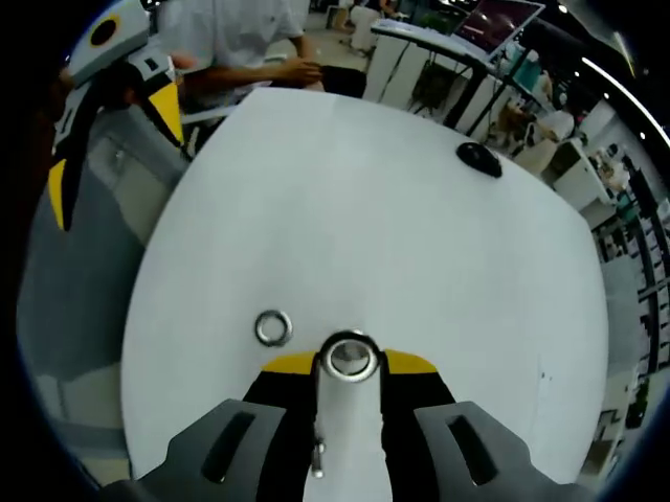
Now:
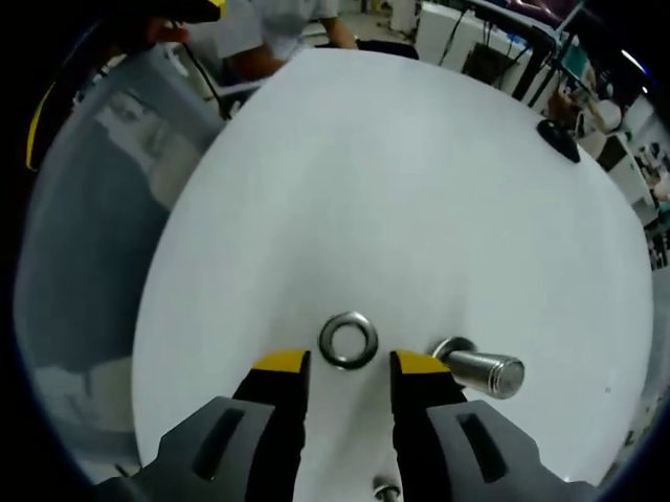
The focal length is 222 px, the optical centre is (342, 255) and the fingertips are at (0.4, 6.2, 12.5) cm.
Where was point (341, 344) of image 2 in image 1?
[267, 329]
